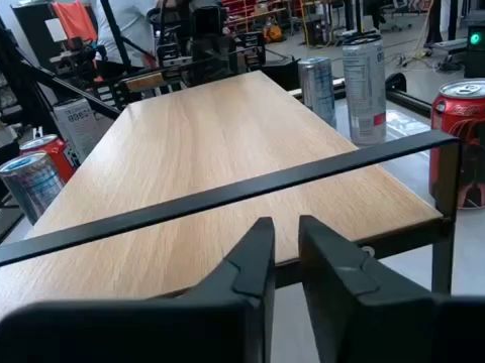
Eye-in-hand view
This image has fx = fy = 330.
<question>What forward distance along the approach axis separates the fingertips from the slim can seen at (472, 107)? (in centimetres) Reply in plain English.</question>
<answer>20.3 centimeters along the approach axis.</answer>
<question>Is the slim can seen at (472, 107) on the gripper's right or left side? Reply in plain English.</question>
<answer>It's right for the slim can seen at (472, 107).</answer>
